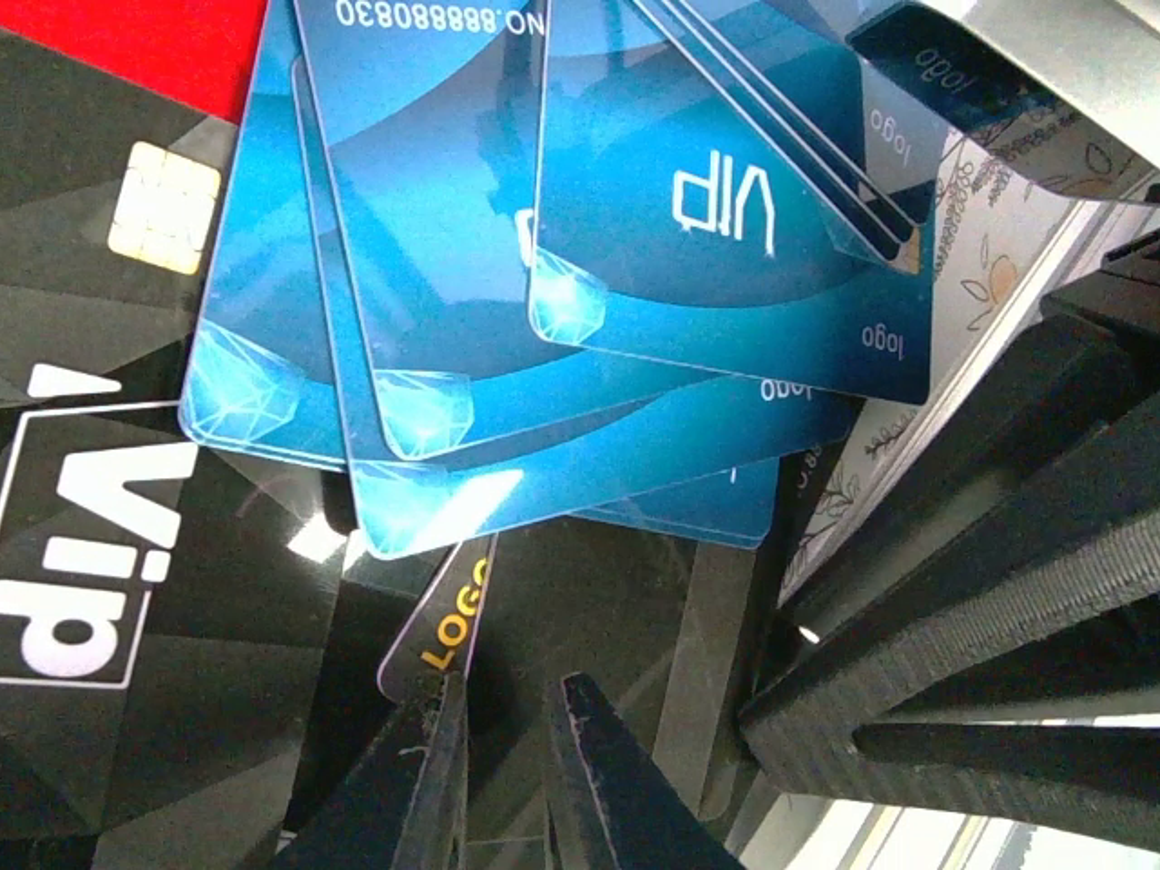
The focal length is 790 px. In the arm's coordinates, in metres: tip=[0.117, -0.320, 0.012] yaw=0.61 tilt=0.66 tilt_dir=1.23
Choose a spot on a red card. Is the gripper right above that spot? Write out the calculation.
Red card: at (171, 44)
Going straight down, the gripper lands at: (489, 703)
Error right in the picture ≈ -0.035 m
Error up in the picture ≈ 0.073 m
Picture right, in the arm's axes = (cos(yaw), sin(yaw)) = (cos(0.61), sin(0.61)) = (0.820, 0.573)
Picture up, in the arm's axes = (-sin(yaw), cos(yaw)) = (-0.573, 0.820)
Move = error right * picture right + error up * picture up = -0.035 * (0.820, 0.573) + 0.073 * (-0.573, 0.820) = (-0.071, 0.040) m
Target = tip + move = (0.117, -0.320) + (-0.071, 0.040) = (0.046, -0.280) m
Length of the move = sqrt((-0.071)^2 + 0.040^2) = 0.081 m
Lined up (within 0.02 m)? 0.081 >= 0.02, so no
